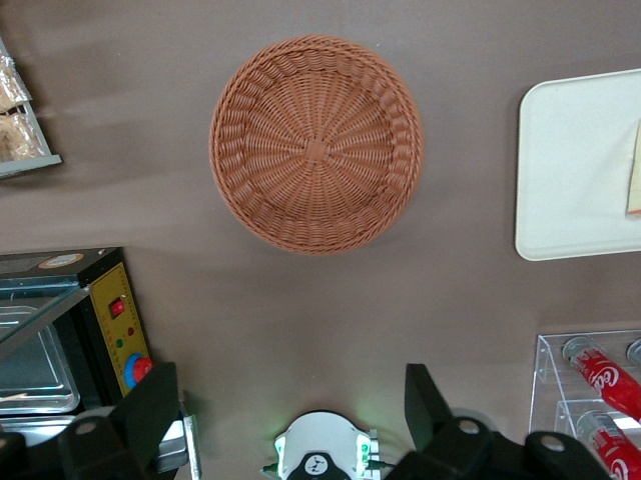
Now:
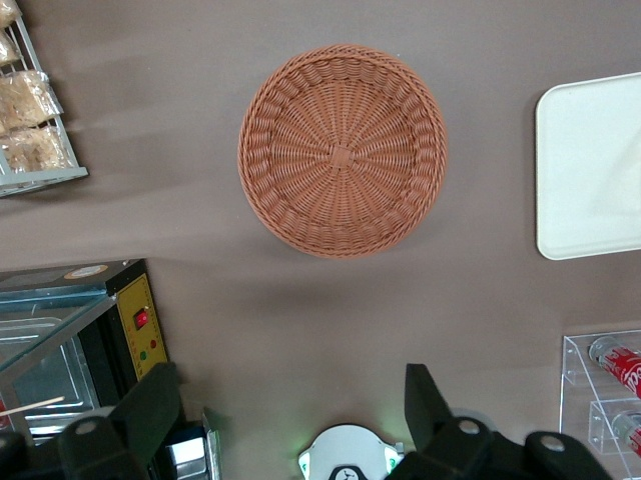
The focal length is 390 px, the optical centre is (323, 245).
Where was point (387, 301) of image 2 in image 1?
[362, 296]
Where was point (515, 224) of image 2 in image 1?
[494, 223]
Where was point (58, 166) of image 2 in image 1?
[28, 155]
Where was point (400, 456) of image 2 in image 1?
[373, 443]
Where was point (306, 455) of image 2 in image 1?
[282, 439]
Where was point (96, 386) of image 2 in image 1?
[73, 372]
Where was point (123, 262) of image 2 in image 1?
[99, 251]
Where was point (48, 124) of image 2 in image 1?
[18, 111]
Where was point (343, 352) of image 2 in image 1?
[318, 343]
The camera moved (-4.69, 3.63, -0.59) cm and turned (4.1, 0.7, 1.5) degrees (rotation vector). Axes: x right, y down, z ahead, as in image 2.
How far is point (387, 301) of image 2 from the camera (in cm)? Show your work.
Match in image 1: (362, 296)
Lens distortion: small
With the camera's turn undone = (362, 296) rotated by (-4.1, -0.7, -1.5) degrees = (359, 324)
Disparity in x = 359 - 387 = -28 px
Pixels from centre = 359 - 323 = 36 px
Depth = (focal length * move right - pixels from centre * move ahead) / disparity = (390 * (-4.69) - 36 * (-0.59)) / (-28) = (-1829.1 - (-21.24)) / (-28) = -1807.86 / (-28) = 64.6 cm
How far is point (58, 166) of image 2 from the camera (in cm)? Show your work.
Match in image 1: (28, 155)
Lens distortion: small
With the camera's turn undone = (28, 155) rotated by (-4.1, -0.7, -1.5) degrees = (23, 191)
Disparity in x = 23 - 58 = -35 px
Pixels from centre = 23 - 323 = -300 px
Depth = (focal length * move right - pixels from centre * move ahead) / disparity = (390 * (-4.69) - (-300) * (-0.59)) / (-35) = (-1829.1 - 177) / (-35) = -2006.1 / (-35) = 57.3 cm
